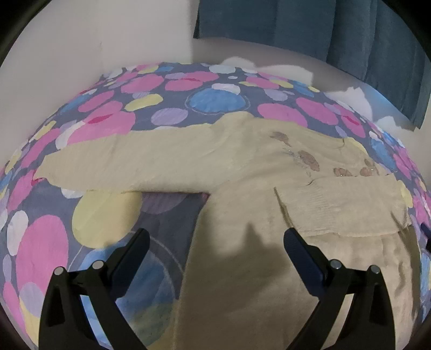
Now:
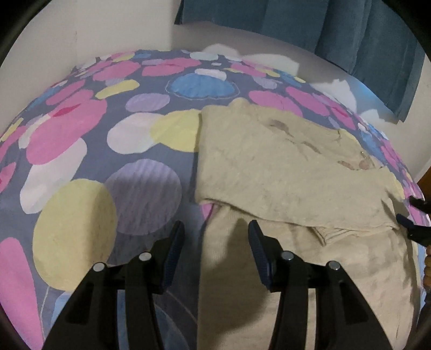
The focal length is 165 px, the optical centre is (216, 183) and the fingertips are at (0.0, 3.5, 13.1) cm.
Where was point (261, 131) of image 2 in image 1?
[256, 142]
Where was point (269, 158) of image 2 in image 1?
[261, 166]
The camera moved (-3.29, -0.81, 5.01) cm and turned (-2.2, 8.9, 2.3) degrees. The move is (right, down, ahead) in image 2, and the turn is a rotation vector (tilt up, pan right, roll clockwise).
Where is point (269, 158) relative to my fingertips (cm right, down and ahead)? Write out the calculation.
In image 1: (261, 166)
Lens distortion: small
With the camera's turn undone = (261, 166) rotated by (2.2, -8.9, -2.3) degrees = (234, 159)
Shift in x = 234 - 269 = -35 px
Pixels from centre = 234 - 216 = 18 px
Depth = (focal length * move right - pixels from centre * move ahead) / shift = (165 * (-3.29) - 18 * 5.01) / (-35) = (-542.85 - 90.18) / (-35) = -633.03 / (-35) = 18.1 cm
Right of the camera: about 6.0 cm
Down from the camera: about -2.8 cm
Offset = (right, down, depth) - fingertips = (6.0, -2.8, 18.1) - (0.0, 3.5, 13.1) = (6.0, -6.3, 5.0) cm
Between the fingers? no
